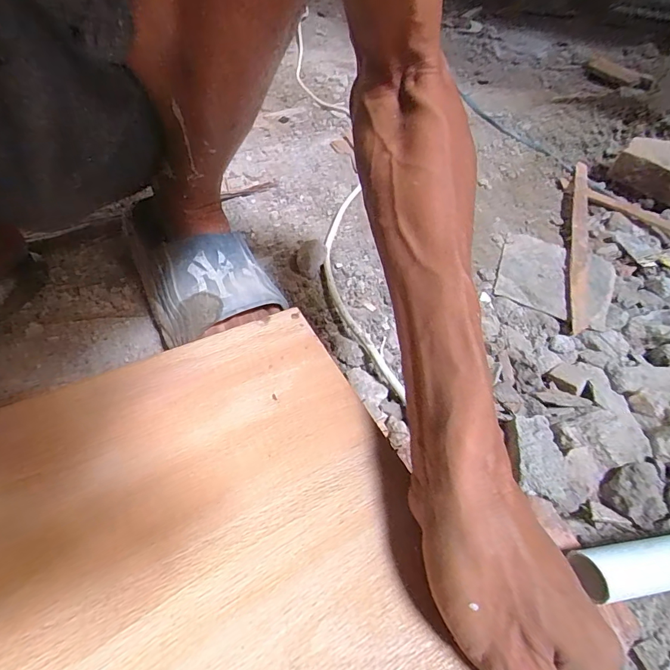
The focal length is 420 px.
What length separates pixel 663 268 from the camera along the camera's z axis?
59.8 centimetres

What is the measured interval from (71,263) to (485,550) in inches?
21.42

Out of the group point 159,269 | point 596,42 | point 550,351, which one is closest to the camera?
point 159,269

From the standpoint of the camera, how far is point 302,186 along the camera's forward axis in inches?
27.27

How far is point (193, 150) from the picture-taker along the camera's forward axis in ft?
1.017

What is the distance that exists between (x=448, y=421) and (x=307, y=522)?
0.315 ft

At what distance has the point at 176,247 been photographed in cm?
39.8

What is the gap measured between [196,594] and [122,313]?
33.5 cm

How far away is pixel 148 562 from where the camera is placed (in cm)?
21.0

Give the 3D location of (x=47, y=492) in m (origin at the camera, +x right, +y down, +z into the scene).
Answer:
(-0.158, 0.086, 0.232)

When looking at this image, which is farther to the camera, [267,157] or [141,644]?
[267,157]

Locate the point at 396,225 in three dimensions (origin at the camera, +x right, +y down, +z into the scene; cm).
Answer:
(3.9, -6.9, 26.2)

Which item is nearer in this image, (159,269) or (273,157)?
(159,269)

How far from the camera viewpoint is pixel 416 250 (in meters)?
0.251

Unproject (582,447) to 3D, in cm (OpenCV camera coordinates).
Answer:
(22.0, 10.0, 37.4)

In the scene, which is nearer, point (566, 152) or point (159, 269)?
point (159, 269)

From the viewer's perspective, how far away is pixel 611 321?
53.5cm

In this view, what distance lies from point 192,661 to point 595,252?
70.1 centimetres

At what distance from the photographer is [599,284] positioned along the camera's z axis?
56.7cm

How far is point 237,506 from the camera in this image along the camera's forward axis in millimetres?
231

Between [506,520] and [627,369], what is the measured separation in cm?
38.5

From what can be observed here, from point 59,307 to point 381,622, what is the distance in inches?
17.28

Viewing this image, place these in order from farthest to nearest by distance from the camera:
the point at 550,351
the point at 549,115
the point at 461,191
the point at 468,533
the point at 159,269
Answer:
the point at 549,115
the point at 550,351
the point at 159,269
the point at 461,191
the point at 468,533
